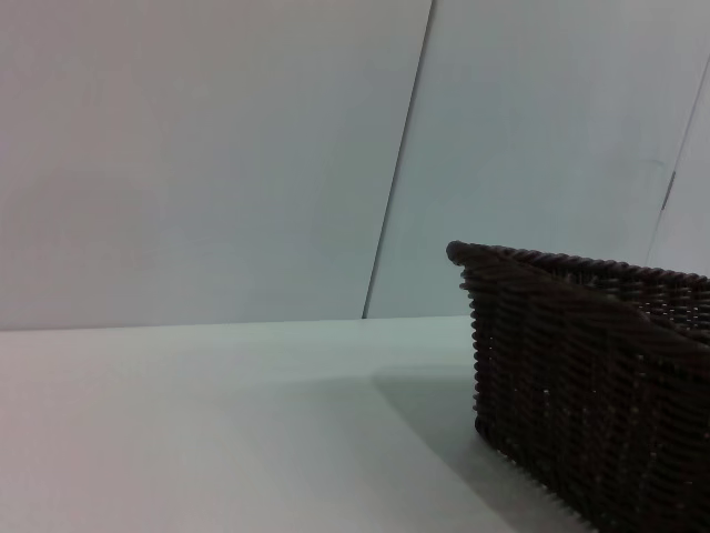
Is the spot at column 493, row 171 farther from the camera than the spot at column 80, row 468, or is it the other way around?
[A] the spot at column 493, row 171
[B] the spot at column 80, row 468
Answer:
A
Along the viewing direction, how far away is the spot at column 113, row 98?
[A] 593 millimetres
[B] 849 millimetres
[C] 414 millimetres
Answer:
C
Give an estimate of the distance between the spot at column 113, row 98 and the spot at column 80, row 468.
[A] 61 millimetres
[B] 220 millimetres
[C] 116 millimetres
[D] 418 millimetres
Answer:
B
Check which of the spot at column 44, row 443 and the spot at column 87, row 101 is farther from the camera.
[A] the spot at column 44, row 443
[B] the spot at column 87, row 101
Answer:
B
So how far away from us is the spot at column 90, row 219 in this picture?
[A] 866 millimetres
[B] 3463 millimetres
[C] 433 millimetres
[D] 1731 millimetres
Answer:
C
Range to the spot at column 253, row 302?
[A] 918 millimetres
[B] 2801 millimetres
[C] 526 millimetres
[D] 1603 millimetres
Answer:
C
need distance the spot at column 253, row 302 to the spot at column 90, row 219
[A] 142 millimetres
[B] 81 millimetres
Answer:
A
